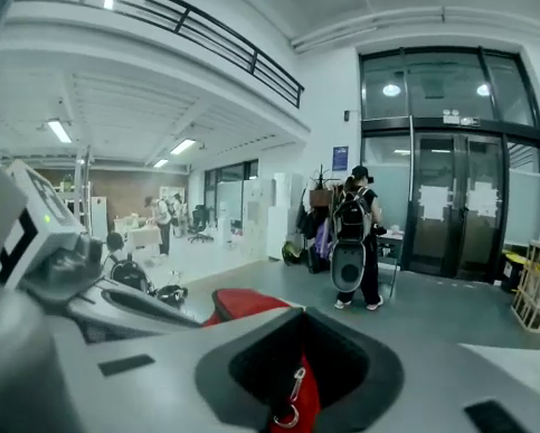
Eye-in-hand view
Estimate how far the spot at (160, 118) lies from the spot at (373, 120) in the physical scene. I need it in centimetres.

390.5 centimetres.

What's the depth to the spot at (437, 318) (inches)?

39.8 inches.

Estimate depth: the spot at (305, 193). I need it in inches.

107.7 inches.

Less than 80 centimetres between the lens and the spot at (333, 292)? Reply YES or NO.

NO.

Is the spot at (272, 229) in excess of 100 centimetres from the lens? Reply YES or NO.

YES.

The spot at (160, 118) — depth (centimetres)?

274.6 centimetres.

